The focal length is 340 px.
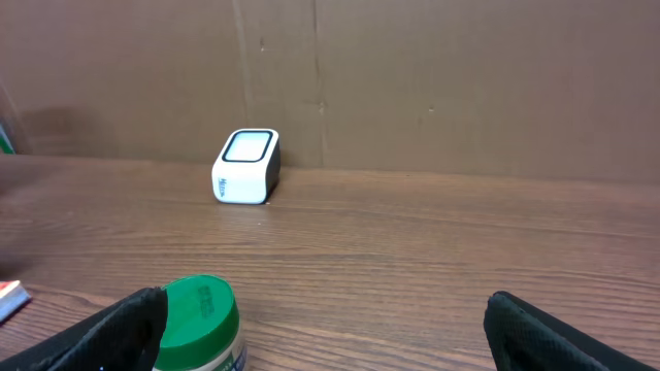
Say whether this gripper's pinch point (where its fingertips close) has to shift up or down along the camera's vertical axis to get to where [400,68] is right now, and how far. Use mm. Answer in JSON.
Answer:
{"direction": "up", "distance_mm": 224}

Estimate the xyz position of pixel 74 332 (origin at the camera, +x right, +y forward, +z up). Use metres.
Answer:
(-0.050, 0.066, -0.030)

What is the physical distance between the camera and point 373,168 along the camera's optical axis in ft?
2.067

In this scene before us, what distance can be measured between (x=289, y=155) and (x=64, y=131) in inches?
22.51

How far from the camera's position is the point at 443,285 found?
0.350 meters

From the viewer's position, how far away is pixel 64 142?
2.649 ft

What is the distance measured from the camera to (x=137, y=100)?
2.297ft

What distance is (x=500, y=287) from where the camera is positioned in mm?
344

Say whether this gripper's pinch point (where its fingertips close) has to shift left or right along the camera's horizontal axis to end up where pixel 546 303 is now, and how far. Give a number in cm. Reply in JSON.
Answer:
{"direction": "right", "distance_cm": 21.3}

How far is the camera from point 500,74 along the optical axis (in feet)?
1.680

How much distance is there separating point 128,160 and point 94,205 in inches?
8.81

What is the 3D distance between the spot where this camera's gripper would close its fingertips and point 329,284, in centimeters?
27.5

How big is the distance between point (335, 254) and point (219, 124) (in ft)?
1.333

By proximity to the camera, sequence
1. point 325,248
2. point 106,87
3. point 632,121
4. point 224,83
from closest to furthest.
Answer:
1. point 325,248
2. point 632,121
3. point 224,83
4. point 106,87

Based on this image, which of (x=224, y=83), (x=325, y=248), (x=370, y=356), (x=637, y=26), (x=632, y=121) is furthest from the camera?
(x=224, y=83)

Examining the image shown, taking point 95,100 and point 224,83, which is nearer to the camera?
point 224,83

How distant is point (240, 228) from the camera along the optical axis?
471 mm

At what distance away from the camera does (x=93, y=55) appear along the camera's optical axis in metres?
0.682

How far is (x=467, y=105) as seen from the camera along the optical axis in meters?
0.543

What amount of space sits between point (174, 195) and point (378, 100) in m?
0.387

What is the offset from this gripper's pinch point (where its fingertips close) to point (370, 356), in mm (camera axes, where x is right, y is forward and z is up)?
(37, 186, -110)

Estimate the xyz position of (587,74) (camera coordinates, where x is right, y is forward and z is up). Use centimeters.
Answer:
(38.1, 48.5, 16.0)

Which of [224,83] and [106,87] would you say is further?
[106,87]

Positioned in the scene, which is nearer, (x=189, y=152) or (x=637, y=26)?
(x=637, y=26)

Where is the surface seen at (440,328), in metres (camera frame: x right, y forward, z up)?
(0.103, 0.302, -0.131)

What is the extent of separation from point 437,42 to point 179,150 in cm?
55.6

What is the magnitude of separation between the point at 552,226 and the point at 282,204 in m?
0.378
